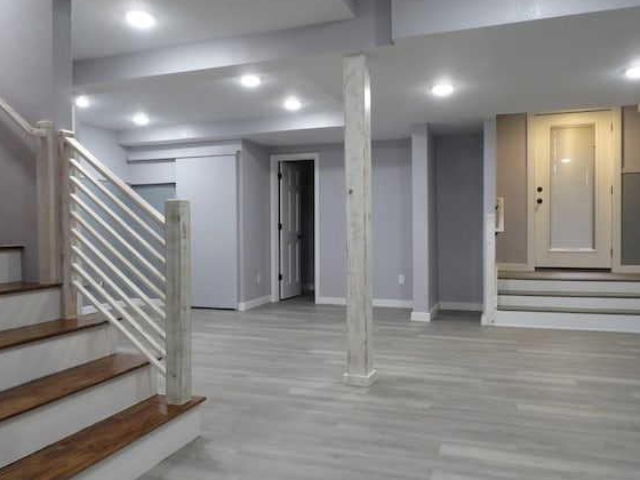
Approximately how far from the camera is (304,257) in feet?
27.9

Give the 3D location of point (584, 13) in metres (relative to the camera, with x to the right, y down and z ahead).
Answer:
(1.47, -1.26, 2.60)

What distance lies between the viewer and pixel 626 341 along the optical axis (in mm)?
4473

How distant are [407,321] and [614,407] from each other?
2825 mm

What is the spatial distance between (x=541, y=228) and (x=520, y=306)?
162 centimetres

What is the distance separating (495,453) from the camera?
2269 mm

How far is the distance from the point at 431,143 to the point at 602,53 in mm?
2811

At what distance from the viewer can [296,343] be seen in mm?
4574

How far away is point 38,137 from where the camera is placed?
2.55 metres

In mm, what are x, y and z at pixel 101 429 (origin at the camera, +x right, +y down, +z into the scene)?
(-952, 823, 2087)

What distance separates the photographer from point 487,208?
5.41 meters

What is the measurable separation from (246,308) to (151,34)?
3.97 m

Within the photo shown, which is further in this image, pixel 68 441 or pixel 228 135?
pixel 228 135

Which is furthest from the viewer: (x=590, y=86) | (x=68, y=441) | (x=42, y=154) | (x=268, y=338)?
(x=268, y=338)

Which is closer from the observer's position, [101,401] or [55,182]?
[101,401]

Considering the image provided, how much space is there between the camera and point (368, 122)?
3.32 meters

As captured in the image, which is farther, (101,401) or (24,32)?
(24,32)

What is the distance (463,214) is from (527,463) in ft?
14.8

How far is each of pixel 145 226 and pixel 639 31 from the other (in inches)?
123

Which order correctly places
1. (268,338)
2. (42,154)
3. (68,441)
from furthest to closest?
1. (268,338)
2. (42,154)
3. (68,441)

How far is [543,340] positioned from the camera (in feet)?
15.0

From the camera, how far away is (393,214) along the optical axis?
6666 millimetres

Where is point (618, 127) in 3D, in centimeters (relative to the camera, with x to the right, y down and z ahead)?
(390, -147, 606)
